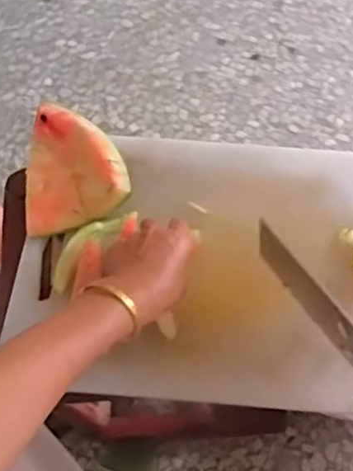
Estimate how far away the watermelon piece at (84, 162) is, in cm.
65.4
